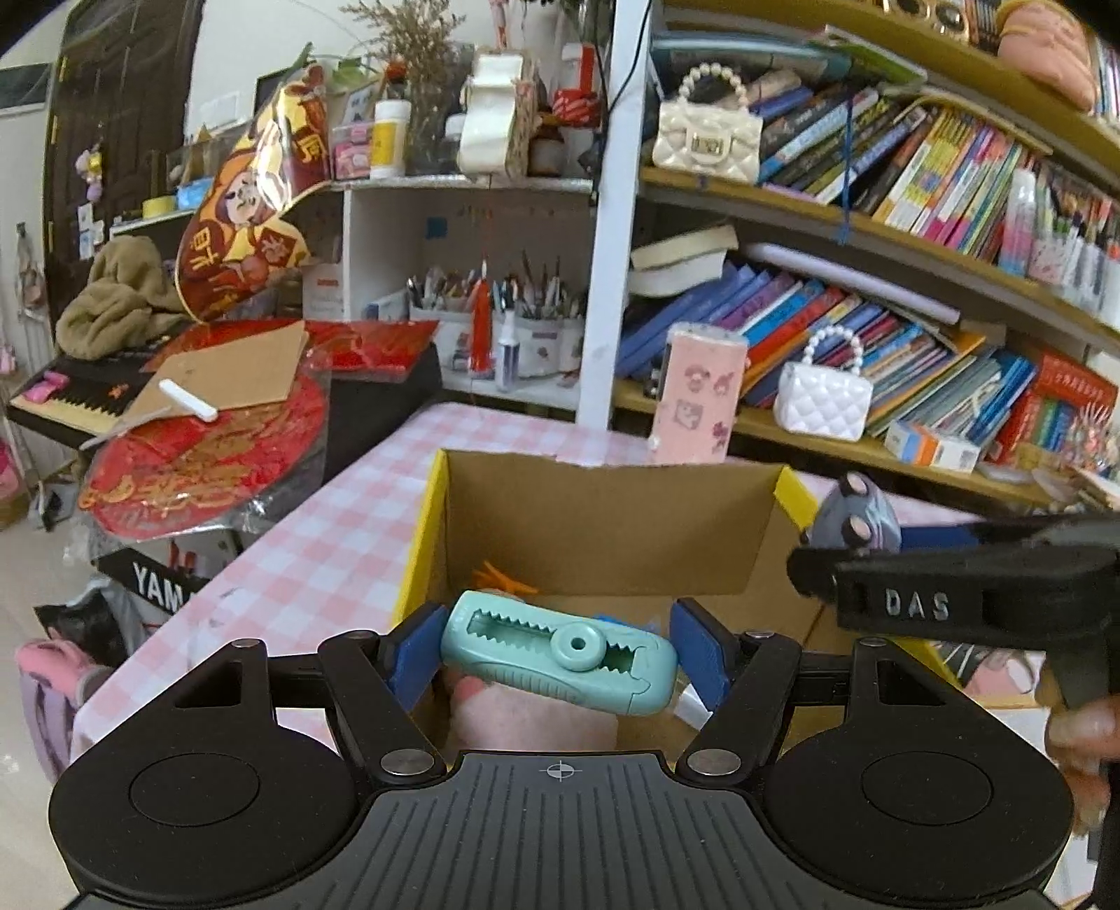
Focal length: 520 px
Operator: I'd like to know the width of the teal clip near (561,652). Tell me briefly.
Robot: Roughly 2.2cm.
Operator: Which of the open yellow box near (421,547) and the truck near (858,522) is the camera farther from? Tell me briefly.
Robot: The open yellow box, by depth.
